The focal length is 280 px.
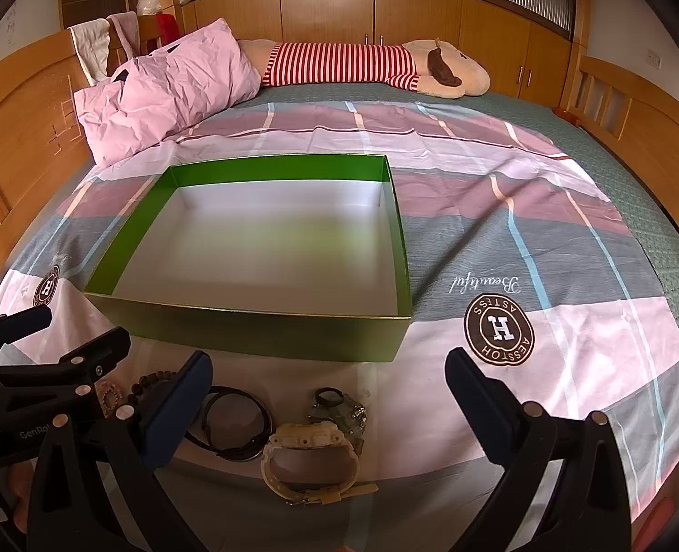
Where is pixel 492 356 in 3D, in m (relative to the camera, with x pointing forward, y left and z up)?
(0.217, -0.138, -0.073)

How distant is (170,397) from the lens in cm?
7.1

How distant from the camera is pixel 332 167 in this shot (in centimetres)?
30.2

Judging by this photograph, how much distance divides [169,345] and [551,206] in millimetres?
573

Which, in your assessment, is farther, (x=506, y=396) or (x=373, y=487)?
(x=373, y=487)

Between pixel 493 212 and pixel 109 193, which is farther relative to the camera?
pixel 109 193

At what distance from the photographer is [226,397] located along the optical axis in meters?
0.196

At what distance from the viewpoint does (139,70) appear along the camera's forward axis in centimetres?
40.8

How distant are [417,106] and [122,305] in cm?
75.0

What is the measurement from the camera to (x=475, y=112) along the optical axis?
0.571 metres

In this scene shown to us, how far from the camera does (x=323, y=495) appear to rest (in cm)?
14.1

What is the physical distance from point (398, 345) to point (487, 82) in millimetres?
1113

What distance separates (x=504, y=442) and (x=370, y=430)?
0.466 feet

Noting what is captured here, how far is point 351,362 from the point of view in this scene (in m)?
0.219

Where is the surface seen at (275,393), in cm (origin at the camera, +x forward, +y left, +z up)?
(20.1, 4.9, -9.2)

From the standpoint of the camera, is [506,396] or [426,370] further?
[426,370]

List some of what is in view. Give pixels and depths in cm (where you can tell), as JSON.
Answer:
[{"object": "ring", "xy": [338, 408]}, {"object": "cream watch", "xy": [309, 460], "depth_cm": 16.8}, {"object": "black bangle", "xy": [230, 422]}, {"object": "patterned sheet", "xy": [538, 258], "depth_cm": 29.1}]

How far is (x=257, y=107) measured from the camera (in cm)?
62.3
